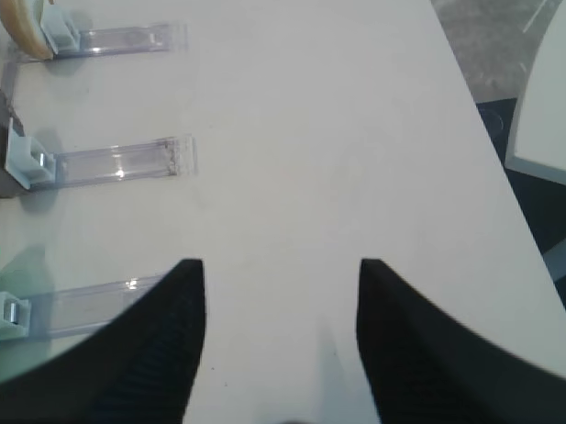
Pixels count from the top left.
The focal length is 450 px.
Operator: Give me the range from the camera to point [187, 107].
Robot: 0.423m.
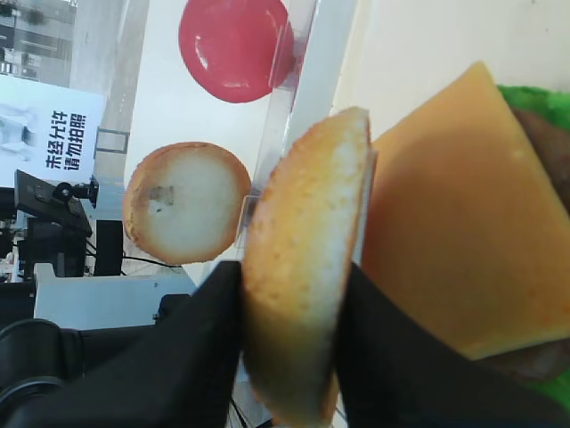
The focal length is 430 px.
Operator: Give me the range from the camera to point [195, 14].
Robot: 0.272m.
